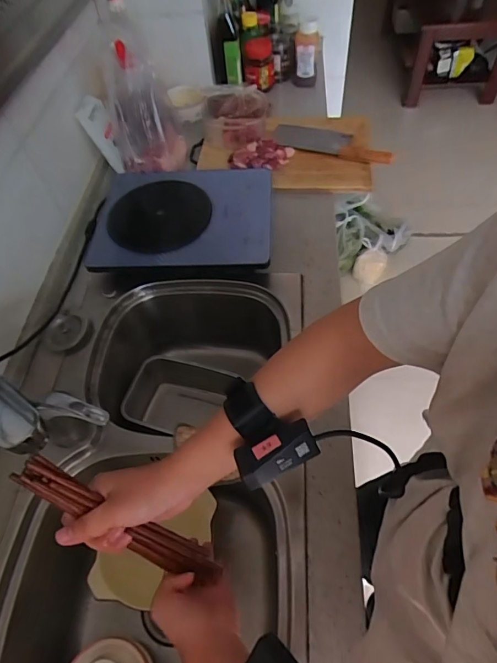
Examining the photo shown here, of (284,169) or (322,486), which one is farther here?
(284,169)

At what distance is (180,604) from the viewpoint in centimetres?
40.2

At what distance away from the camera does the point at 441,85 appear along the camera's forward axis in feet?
6.958

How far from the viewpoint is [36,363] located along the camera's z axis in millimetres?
711

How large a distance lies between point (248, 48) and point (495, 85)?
1.812 meters

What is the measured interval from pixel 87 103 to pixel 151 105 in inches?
5.88

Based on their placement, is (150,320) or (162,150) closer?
(150,320)

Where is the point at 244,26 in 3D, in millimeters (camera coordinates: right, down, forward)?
(-9, -779, 1076)

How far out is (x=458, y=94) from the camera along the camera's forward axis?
2.114m

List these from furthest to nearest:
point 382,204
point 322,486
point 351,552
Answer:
point 382,204 > point 322,486 > point 351,552

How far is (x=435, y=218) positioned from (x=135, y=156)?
4.248ft

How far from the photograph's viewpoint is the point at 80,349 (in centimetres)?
72.8

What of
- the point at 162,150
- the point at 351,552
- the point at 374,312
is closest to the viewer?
the point at 374,312

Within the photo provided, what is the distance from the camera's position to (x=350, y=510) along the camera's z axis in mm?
560

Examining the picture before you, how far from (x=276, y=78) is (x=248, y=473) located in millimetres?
1114

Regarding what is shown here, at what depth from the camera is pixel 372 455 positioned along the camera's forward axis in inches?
46.76

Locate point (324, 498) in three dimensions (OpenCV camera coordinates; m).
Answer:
(0.103, 0.227, 0.572)

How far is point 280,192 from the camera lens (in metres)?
0.890

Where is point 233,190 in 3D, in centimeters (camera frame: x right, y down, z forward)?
(-3.0, -28.1, 83.9)

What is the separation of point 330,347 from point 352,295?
1432 mm

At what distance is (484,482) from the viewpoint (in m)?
0.279

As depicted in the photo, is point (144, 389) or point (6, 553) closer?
point (6, 553)

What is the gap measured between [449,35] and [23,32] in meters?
2.026
